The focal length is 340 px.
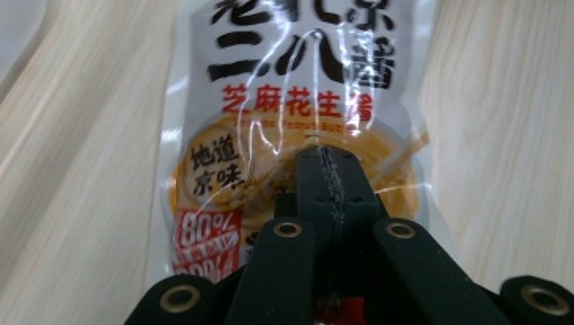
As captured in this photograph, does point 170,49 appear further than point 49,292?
Yes

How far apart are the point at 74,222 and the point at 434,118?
0.13m

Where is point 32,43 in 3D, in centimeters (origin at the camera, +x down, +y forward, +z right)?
(-4.1, 11.6, -8.7)

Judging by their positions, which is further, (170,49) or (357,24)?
(170,49)

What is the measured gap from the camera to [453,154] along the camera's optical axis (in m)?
0.12

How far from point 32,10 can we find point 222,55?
7.0 cm

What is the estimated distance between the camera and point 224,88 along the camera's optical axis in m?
0.10

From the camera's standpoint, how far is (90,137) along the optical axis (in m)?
0.11

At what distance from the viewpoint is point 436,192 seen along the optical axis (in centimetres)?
11.8

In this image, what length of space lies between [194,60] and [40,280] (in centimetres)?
7.9

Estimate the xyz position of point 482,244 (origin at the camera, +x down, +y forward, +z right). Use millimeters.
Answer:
(28, 115, 66)

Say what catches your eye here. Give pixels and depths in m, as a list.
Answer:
- sauce pouch (298, 83): 0.091 m

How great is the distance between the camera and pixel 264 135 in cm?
8.9

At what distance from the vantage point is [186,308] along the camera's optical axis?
0.05 m

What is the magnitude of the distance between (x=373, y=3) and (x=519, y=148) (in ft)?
0.25

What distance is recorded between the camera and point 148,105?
0.383 ft

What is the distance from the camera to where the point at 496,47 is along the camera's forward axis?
134 millimetres
